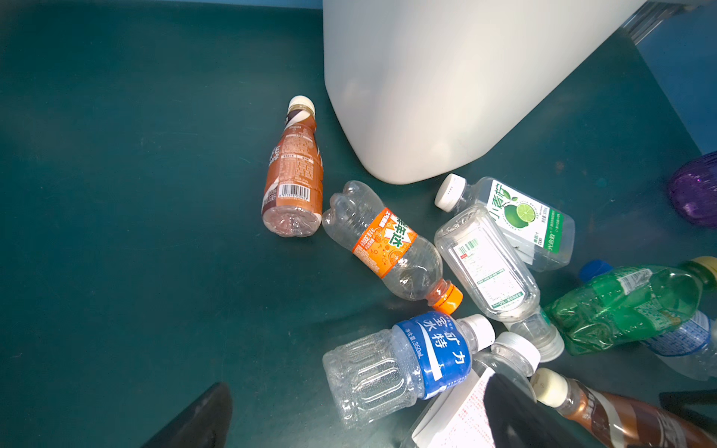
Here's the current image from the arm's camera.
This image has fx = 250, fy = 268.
> Which lies at a smaller distance from the gripper's fingertips, the orange cap at column 449, row 301 or the brown bottle at column 623, row 422?
A) the orange cap
B) the brown bottle
A
> Hey, can you tell whether the gripper is left or right of the white-capped bottle at column 539, row 229 in this picture?
A) right
B) left
B
> is the white-capped bottle at column 539, row 229 down or up from the orange cap at column 449, row 301 in the photo? select one
A) up
B) down
A
> Is it true that advancing the gripper 90 mm would make its fingertips undershoot the white-capped bottle at column 539, row 229?
A) Yes
B) No
A
